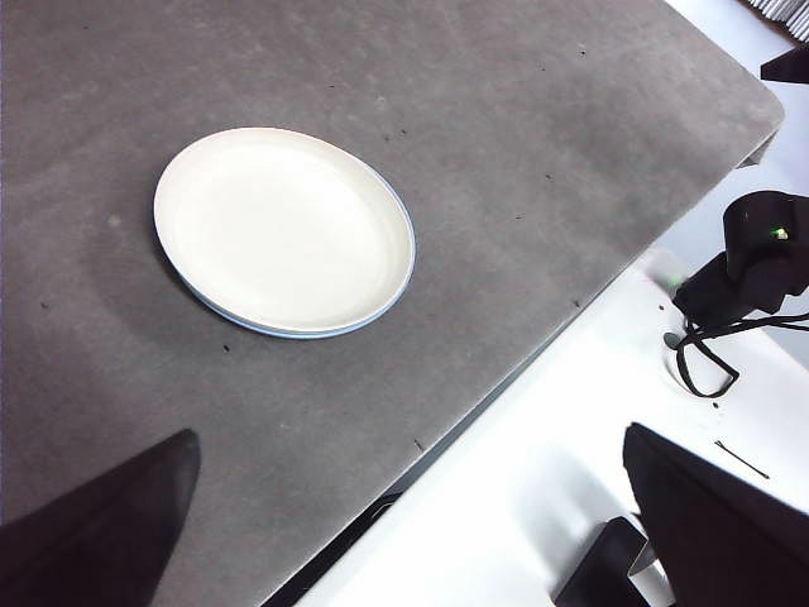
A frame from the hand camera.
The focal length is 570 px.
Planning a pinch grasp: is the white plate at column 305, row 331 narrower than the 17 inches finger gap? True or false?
True.
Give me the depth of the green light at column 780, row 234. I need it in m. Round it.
0.47 metres.
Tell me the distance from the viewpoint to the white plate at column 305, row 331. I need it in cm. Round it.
43 centimetres.
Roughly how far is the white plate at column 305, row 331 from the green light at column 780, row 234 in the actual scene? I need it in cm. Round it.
39 centimetres.
